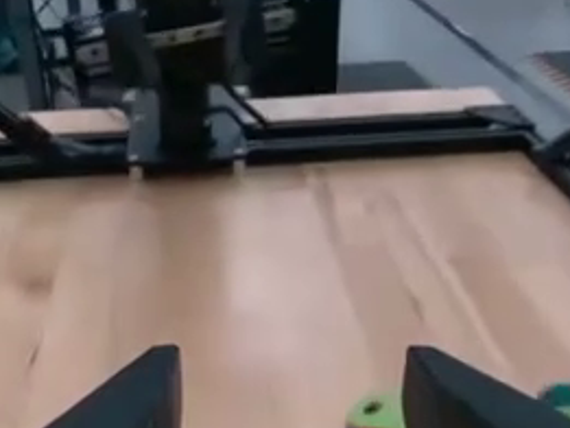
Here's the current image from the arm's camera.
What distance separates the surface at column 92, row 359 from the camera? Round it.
49 centimeters
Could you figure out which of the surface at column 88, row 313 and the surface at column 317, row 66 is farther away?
The surface at column 317, row 66
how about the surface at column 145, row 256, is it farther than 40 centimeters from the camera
Yes
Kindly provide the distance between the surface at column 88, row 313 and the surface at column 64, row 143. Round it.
26 centimeters
